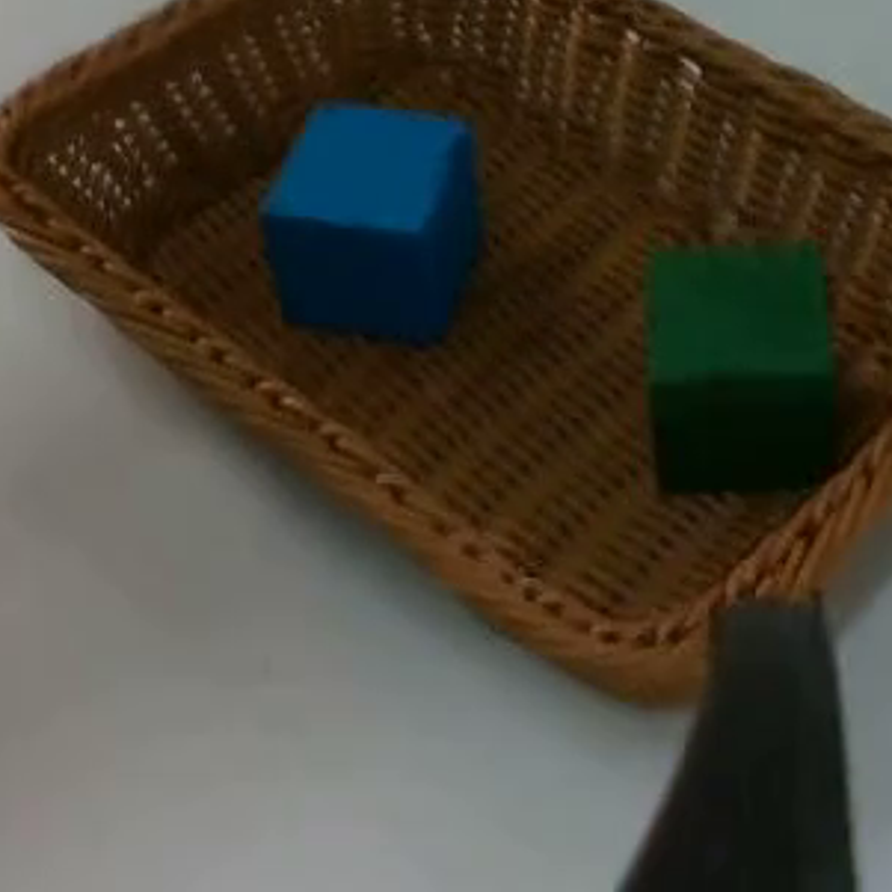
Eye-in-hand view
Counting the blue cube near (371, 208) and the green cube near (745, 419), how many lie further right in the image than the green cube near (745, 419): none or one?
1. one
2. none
2
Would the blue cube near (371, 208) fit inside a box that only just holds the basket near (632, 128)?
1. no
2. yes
2
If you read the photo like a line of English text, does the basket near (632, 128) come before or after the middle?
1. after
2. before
1
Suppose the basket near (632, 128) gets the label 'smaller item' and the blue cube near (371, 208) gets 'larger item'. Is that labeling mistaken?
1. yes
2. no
1
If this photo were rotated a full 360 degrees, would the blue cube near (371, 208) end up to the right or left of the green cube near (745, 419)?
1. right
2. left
2
